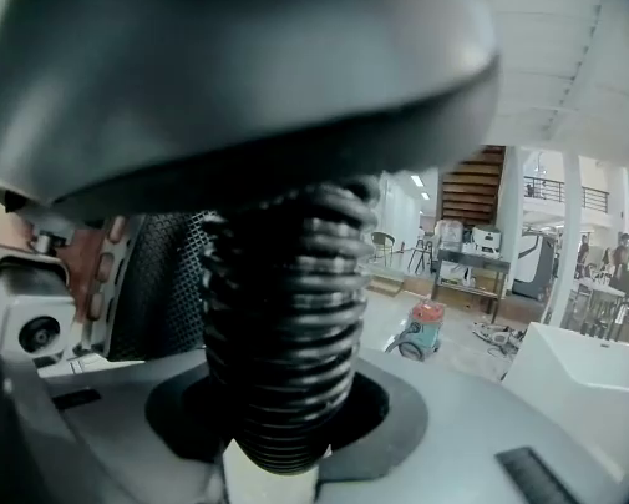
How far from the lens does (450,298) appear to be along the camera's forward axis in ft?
8.94

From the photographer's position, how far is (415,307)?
1.57 meters

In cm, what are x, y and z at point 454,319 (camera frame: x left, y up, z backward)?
(-187.3, -89.3, -219.9)

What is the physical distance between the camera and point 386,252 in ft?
13.62

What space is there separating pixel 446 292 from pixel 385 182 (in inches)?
116.79

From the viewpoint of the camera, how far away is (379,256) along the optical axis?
14.340ft

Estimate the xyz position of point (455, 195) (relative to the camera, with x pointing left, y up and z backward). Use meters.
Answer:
(-3.246, 1.254, -3.789)

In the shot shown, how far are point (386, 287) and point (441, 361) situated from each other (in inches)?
67.28

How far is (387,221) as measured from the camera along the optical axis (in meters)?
4.91

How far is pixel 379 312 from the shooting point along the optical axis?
2.32 metres

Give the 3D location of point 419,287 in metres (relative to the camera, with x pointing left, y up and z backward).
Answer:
(-1.806, -0.607, -3.083)

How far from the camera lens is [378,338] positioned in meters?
1.72

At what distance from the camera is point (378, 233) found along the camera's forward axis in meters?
3.88

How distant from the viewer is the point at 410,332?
58.61 inches
